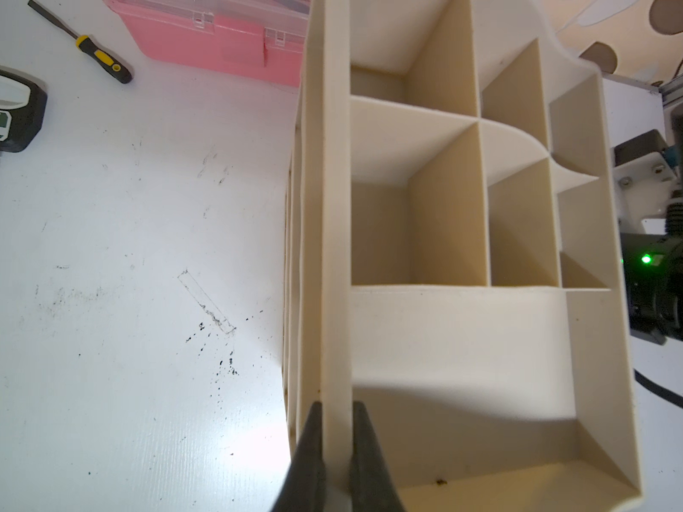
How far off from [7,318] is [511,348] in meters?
0.45

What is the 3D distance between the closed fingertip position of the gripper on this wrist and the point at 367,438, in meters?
0.02

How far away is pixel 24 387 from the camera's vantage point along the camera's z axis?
281 millimetres

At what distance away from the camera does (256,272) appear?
0.35 meters

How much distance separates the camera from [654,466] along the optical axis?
459 mm

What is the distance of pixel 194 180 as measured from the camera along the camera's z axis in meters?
0.34

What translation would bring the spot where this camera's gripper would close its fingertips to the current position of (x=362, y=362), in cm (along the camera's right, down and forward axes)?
(1.2, 0.1, 5.2)

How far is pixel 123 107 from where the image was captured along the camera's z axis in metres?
0.33

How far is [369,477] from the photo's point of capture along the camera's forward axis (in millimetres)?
65

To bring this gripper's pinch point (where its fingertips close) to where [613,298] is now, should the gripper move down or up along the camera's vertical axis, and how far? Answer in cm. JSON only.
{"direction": "up", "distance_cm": 2.9}

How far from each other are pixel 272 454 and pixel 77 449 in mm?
196

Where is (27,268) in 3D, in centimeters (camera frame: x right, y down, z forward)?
(-32.7, 1.2, 29.3)

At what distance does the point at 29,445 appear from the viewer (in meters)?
0.28

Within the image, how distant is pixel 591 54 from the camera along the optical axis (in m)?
0.53

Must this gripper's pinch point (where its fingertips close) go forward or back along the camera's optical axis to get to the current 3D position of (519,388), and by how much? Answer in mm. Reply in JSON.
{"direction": "forward", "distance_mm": 64}

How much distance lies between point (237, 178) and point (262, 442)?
29.6 centimetres

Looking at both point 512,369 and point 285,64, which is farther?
point 285,64

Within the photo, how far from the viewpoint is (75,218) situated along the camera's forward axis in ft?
1.01

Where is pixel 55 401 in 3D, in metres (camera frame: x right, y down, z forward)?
(-0.291, 0.139, 0.286)

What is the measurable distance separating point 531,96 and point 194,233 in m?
0.33

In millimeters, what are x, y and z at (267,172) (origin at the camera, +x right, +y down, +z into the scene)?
(-95, -100, 364)

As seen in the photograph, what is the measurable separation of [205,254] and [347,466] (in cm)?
31.0

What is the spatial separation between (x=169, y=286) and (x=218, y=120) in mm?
199

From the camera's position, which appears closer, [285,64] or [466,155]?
[466,155]

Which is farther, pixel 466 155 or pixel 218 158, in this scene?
pixel 218 158
